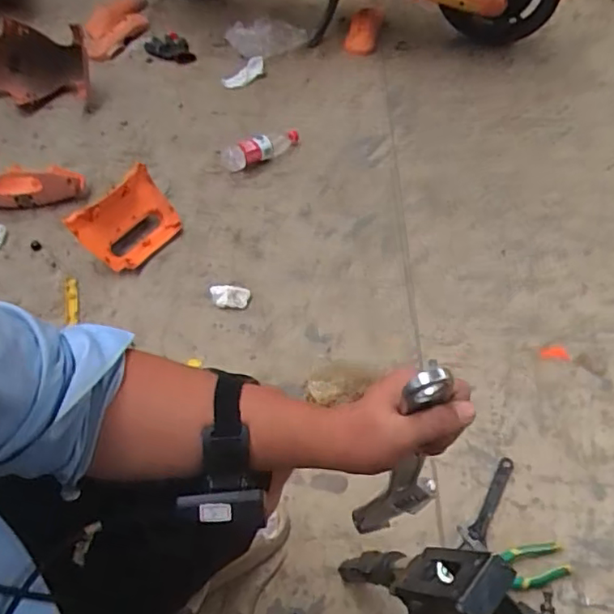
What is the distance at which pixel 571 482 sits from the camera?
1.00 metres

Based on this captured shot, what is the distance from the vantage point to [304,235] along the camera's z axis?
1411 millimetres

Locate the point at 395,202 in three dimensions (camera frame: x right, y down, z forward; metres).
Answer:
(0.216, -0.254, 1.448)

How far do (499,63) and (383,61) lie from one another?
35.4 centimetres

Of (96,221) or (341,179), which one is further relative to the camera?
(341,179)

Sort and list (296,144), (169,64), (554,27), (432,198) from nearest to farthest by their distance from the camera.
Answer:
(432,198), (296,144), (169,64), (554,27)

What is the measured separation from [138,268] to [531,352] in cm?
85.3

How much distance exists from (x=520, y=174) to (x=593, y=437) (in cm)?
73.1

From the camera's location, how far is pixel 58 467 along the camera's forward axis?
0.44m

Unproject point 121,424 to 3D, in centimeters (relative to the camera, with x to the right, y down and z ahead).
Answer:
(-14.8, 9.3, 47.4)

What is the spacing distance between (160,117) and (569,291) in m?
1.16

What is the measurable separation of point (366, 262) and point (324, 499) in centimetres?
55.4

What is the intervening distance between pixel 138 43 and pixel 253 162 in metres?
0.68

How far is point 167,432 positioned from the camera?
0.47 meters

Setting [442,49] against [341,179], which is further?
[442,49]

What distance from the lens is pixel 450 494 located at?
1003mm

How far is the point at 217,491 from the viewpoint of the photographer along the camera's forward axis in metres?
0.47

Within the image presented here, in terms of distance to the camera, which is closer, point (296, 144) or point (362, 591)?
point (362, 591)

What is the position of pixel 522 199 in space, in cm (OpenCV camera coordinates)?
(52.2, -26.1, 144.2)

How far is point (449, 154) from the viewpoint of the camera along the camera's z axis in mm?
1569

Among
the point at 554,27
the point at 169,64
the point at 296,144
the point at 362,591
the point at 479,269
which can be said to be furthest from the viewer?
the point at 554,27

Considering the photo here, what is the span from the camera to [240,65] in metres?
1.79

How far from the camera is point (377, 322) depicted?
1.23m
